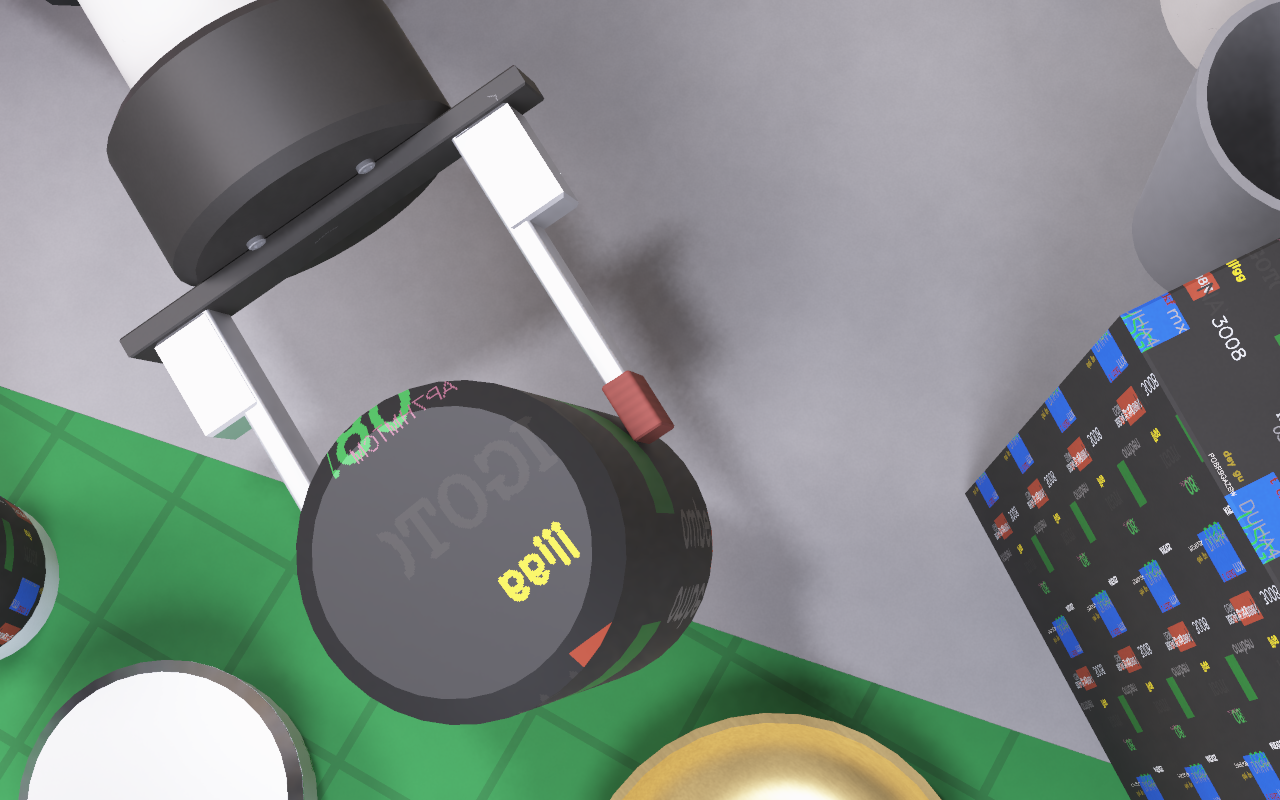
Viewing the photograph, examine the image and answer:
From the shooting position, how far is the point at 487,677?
405 mm

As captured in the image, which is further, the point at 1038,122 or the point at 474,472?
the point at 1038,122

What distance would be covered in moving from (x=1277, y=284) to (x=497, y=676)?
193 mm

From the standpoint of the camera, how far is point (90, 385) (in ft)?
2.081

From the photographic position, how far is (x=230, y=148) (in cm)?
45.4

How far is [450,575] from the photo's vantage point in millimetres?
408

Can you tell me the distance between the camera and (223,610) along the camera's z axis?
2.027 ft

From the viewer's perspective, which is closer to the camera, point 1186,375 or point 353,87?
point 1186,375

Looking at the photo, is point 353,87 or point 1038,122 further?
point 1038,122

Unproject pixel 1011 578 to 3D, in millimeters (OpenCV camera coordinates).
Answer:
(119, 57, 618)

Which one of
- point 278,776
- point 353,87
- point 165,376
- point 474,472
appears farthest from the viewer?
point 165,376

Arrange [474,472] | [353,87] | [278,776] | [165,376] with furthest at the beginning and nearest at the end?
[165,376] > [278,776] > [353,87] > [474,472]

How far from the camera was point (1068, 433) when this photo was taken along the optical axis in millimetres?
498

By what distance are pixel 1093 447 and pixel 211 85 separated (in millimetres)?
234

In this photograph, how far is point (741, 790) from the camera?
1.964 feet

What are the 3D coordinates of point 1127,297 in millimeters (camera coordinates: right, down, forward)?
(163, -34, 643)

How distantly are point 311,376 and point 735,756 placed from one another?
0.186 meters

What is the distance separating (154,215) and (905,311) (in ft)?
0.880

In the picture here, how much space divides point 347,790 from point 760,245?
0.732 ft

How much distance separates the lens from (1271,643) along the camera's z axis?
16.93 inches

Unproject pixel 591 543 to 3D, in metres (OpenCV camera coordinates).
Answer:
(-0.010, 0.030, 0.402)

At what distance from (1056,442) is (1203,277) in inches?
3.63

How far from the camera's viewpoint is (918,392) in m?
0.635
